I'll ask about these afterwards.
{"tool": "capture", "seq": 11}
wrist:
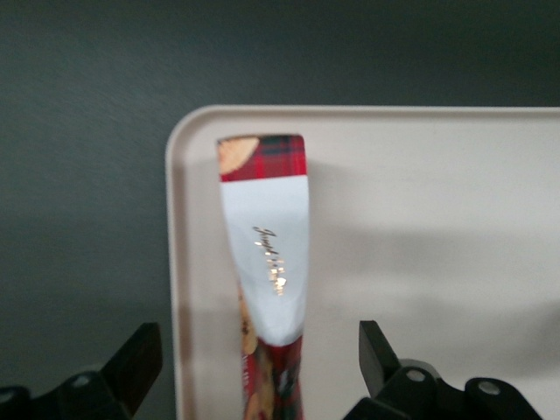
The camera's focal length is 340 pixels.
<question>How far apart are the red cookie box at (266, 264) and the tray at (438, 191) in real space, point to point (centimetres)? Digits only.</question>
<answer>15.5</answer>
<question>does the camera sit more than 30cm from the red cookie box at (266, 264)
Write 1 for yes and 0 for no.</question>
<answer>0</answer>
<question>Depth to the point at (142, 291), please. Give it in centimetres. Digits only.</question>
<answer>23.7</answer>
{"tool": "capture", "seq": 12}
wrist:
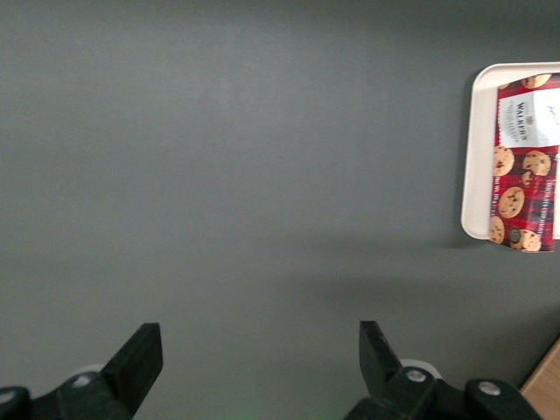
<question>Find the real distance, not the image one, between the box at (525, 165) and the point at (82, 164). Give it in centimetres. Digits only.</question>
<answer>67.9</answer>
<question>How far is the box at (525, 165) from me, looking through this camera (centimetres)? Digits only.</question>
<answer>47.1</answer>
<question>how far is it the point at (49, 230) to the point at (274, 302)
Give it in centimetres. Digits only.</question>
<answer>41.2</answer>
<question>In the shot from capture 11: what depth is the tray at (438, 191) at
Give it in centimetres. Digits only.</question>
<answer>24.0</answer>
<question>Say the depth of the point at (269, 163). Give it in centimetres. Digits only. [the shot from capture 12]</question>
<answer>54.7</answer>
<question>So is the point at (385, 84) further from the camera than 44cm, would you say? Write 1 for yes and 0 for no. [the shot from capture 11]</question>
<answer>0</answer>
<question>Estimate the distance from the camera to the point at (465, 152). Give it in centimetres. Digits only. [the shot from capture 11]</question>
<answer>23.9</answer>
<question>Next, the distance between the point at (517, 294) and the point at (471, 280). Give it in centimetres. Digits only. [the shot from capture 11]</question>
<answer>3.8</answer>
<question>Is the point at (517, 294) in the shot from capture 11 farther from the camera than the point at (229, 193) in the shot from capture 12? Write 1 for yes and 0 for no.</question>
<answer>0</answer>
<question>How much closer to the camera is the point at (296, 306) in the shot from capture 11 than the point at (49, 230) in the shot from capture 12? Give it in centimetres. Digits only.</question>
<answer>44.5</answer>
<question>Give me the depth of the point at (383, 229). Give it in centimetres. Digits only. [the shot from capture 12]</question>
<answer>55.9</answer>
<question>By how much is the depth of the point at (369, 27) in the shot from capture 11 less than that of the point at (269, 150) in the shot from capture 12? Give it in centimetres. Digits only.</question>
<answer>31.5</answer>
